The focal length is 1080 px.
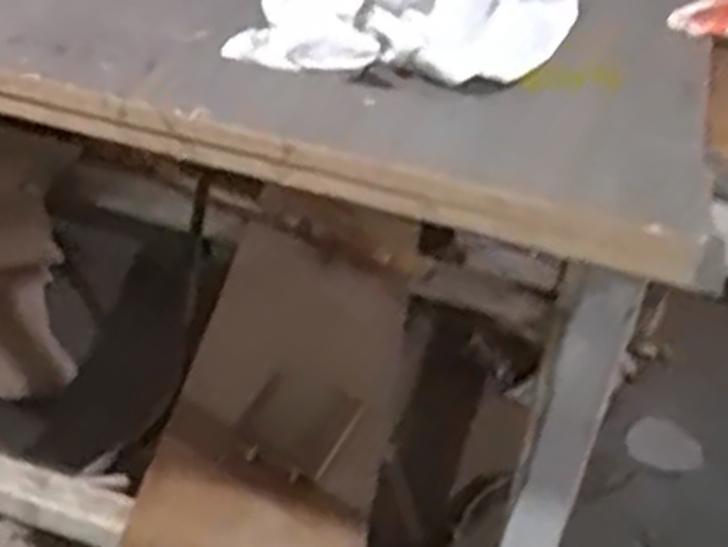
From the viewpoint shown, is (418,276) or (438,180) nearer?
(438,180)

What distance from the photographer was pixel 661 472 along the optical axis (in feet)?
5.255

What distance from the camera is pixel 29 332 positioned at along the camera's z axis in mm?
1609

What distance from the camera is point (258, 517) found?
1297mm

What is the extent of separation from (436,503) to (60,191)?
83.0 centimetres

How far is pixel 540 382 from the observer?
159.0 cm

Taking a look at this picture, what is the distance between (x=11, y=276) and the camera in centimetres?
163.4

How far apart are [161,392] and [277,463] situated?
0.393 metres

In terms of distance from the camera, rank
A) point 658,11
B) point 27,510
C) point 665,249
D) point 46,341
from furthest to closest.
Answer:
point 46,341 → point 27,510 → point 658,11 → point 665,249

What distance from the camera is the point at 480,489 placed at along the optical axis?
4.832ft

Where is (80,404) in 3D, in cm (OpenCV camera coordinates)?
(-45.1, 20.9, 169.6)

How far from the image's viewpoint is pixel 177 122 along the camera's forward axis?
711 mm

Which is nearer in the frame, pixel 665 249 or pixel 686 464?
pixel 665 249

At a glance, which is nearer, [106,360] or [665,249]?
[665,249]

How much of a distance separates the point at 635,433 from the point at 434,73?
3.159 feet

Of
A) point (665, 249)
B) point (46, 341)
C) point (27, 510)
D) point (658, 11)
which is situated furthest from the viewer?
point (46, 341)

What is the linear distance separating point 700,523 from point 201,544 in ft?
2.356

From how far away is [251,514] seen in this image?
4.267 feet

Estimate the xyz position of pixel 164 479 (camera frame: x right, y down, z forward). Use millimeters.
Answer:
(-250, 257, 1344)

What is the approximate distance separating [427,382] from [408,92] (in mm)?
1024

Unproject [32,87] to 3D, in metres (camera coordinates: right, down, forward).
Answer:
(-0.230, -0.129, 0.737)

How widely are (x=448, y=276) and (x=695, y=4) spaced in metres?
0.861

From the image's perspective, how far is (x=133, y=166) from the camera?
1818 millimetres
